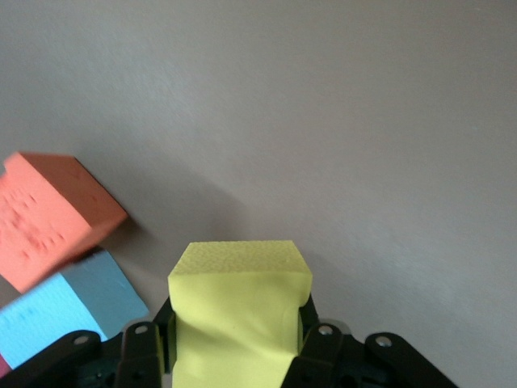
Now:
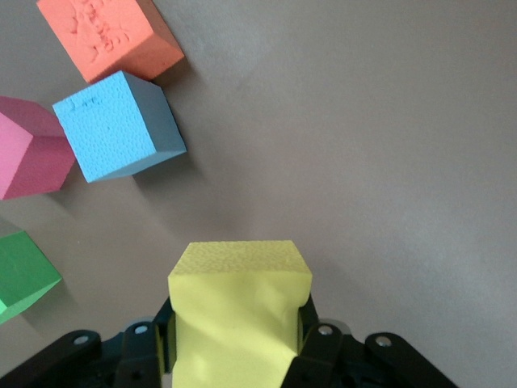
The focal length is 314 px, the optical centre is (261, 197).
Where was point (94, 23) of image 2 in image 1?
[19, 229]
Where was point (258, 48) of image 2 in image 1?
[205, 194]
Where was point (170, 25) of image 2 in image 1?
[106, 186]
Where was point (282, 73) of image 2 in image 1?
[235, 214]
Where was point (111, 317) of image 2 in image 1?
out of view
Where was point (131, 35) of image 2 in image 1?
[65, 235]
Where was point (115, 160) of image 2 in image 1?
hidden
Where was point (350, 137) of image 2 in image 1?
[316, 263]
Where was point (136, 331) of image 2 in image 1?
on the gripper
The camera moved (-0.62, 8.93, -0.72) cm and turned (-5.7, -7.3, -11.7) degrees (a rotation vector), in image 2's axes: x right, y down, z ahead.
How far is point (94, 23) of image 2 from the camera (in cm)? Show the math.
In image 1: (19, 229)
Lens distortion: small
Corrected for the turn = (19, 229) rotated by (5.7, 7.3, 11.7) degrees = (78, 155)
Parallax in y = 155 − 23 = 132 px
Pixels from centre = 155 − 197 = -42 px
Depth = (focal length × move down − pixels from centre × move ahead) ÷ parallax = (314 × 8.93 − (-42) × (-0.72)) ÷ 132 = (2804.02 − 30.24) ÷ 132 = 2773.78 ÷ 132 = 21.0 cm
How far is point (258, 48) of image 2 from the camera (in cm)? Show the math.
In image 1: (205, 194)
Lens distortion: small
Corrected for the turn = (205, 194) rotated by (5.7, 7.3, 11.7) degrees = (250, 156)
Parallax in y = 156 − 48 = 108 px
Pixels from centre = 156 − 197 = -41 px
Depth = (focal length × move down − pixels from centre × move ahead) ÷ parallax = (314 × 8.93 − (-41) × (-0.72)) ÷ 108 = (2804.02 − 29.52) ÷ 108 = 2774.5 ÷ 108 = 25.7 cm
